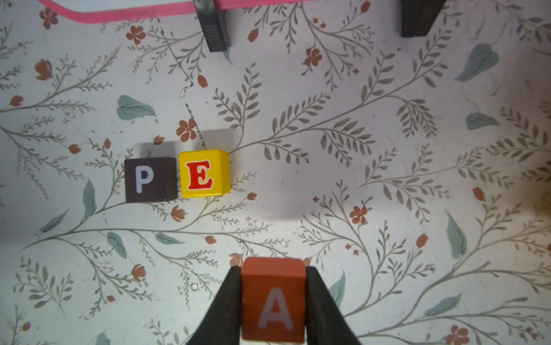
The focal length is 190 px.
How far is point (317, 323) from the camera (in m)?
0.07
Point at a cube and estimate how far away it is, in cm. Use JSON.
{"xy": [203, 166], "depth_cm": 12.9}
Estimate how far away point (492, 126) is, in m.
0.14
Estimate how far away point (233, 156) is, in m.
0.15
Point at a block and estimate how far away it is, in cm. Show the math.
Location: (150, 174)
Edge pixels: (149, 158), (151, 201)
Apparent span = √((151 − 149)² + (201 − 158)²) = 43 px
Actual span ≈ 2.8 cm
Distance from the camera = focal length × actual span / apparent span = 190 × 2.8 / 43 = 12.4 cm
